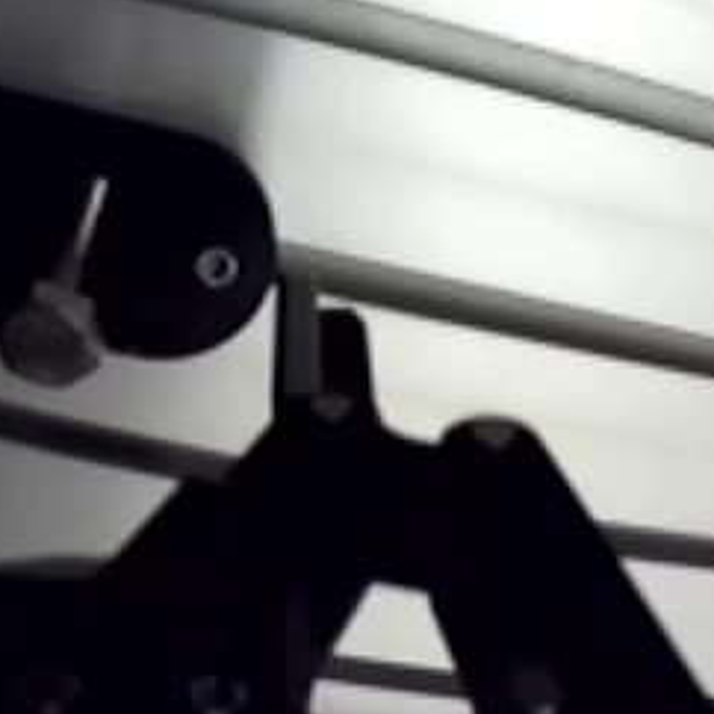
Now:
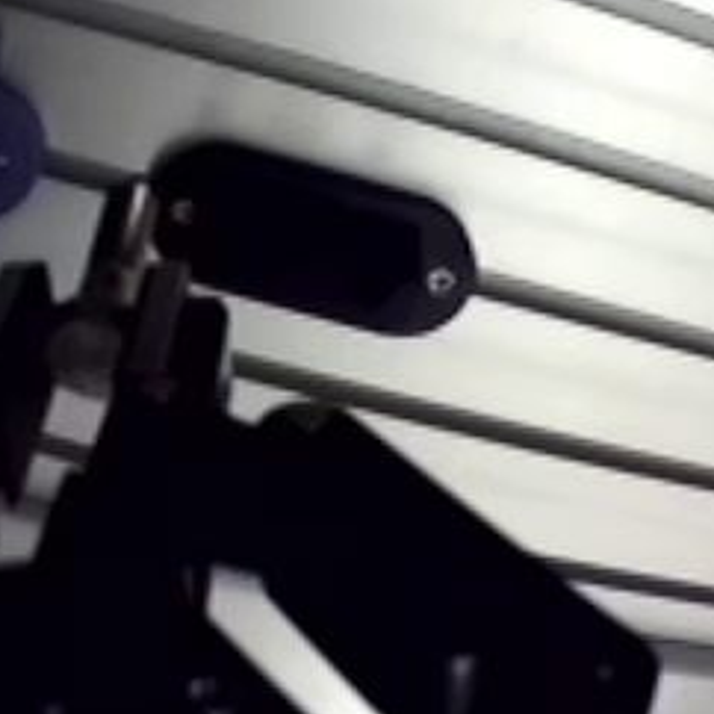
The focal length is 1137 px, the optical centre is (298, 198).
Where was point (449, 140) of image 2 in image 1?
[239, 39]
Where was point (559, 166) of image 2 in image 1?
[413, 72]
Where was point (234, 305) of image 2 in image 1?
out of view
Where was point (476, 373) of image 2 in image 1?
hidden
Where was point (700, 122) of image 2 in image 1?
out of view
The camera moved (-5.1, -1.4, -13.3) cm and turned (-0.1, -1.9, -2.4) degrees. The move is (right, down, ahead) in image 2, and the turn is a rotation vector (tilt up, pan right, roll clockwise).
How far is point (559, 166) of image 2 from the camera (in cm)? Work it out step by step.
Same point in image 1: (413, 72)
Lens distortion: small
Without the rotation = (413, 72) rotated by (0.1, 1.9, 2.4) degrees = (456, 75)
Shift in x = 456 - 559 = -103 px
Pixels from centre = 456 - 298 = 158 px
Depth = (focal length * move right - pixels from centre * move ahead) / shift = (1137 * (-5.1) - 158 * (-13.3)) / (-103) = (-5798.7 - (-2101.4)) / (-103) = -3697.3 / (-103) = 35.9 cm
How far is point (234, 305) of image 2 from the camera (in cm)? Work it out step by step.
Same point in image 1: out of view, so can't triangulate
Estimated depth: about 36.5 cm
